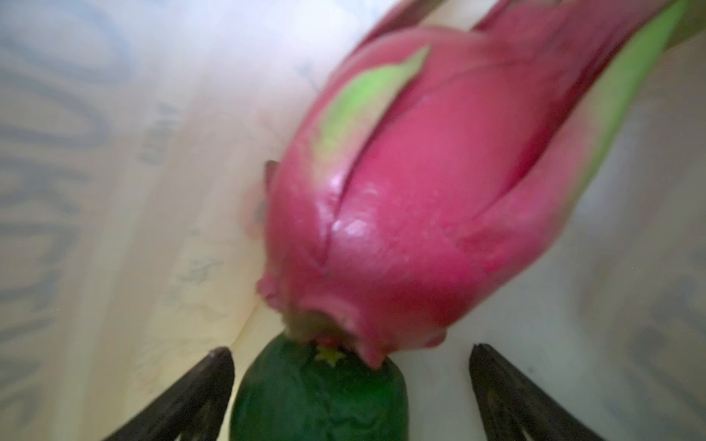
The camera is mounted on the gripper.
I need to line up with the pink dragon fruit at column 430, row 178. How far sideways?
1.9 cm to the right
In the end effector's frame, where vertically is the pink dragon fruit at column 430, row 178 compared with the gripper's line of pointing?
Options: 7.0 cm down | 7.0 cm up
7.0 cm up
